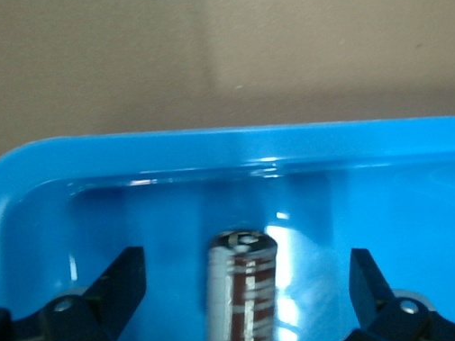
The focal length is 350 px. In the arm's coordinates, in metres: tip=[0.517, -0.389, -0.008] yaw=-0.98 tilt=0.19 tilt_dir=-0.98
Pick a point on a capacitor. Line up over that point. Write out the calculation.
Capacitor: pixel (242, 255)
Going straight down, the gripper lands at: (246, 269)
Error right in the picture ≈ -0.005 m
Error up in the picture ≈ 0.020 m
Picture right, in the arm's axes = (cos(yaw), sin(yaw)) = (cos(-0.98), sin(-0.98)) = (0.557, -0.830)
Picture up, in the arm's axes = (-sin(yaw), cos(yaw)) = (0.830, 0.557)
Move = error right × picture right + error up × picture up = -0.005 × (0.557, -0.830) + 0.020 × (0.830, 0.557) = (0.014, 0.015) m
Goal = tip + move = (0.517, -0.389) + (0.014, 0.015) = (0.531, -0.374) m
Distance to move = √(0.014² + 0.015²) = 0.021 m
Lined up to begin with (within 0.02 m)? 0.021 ≥ 0.02, so no
